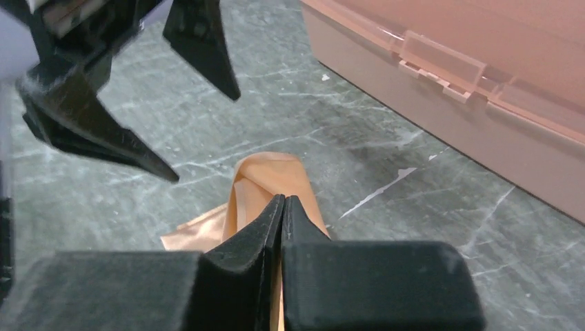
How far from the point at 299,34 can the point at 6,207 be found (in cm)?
46.5

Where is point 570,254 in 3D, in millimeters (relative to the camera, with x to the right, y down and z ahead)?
(242, 80, 263)

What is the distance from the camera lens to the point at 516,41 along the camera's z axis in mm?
204

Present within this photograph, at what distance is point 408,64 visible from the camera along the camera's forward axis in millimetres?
269

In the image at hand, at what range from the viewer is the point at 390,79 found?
322 millimetres

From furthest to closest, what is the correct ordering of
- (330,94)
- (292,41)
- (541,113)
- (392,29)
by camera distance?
(292,41) > (330,94) > (392,29) > (541,113)

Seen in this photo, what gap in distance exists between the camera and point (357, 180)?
12.96 inches

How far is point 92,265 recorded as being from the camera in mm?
33

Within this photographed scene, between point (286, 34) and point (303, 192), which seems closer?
point (303, 192)

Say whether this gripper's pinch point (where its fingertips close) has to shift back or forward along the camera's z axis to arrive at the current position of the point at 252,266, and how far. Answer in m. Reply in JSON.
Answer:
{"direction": "back", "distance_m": 0.092}

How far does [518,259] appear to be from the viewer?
0.267 metres

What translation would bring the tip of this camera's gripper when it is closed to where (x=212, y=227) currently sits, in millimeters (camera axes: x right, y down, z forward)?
(-81, 46, 154)

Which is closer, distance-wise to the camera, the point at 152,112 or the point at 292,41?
the point at 152,112

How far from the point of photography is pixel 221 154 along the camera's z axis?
0.373 m

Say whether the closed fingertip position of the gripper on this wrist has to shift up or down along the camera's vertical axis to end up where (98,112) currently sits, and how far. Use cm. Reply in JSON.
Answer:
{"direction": "up", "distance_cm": 4.5}

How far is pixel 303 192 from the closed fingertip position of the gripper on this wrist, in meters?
0.158

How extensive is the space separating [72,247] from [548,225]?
1.617ft

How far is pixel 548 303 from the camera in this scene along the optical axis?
0.808 feet

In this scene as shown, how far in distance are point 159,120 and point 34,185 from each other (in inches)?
6.99

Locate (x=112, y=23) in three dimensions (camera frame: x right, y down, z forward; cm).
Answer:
(-10.9, -8.3, 17.3)

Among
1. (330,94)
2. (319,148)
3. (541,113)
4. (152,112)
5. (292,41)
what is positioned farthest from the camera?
(292,41)

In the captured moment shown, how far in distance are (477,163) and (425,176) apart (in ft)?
0.190

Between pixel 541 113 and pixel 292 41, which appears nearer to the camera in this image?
pixel 541 113

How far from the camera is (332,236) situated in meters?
0.300

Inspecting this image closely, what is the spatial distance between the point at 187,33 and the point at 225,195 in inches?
7.08

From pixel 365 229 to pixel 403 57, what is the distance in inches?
6.56

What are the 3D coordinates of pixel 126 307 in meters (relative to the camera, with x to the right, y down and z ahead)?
(-0.017, 0.014, 0.030)
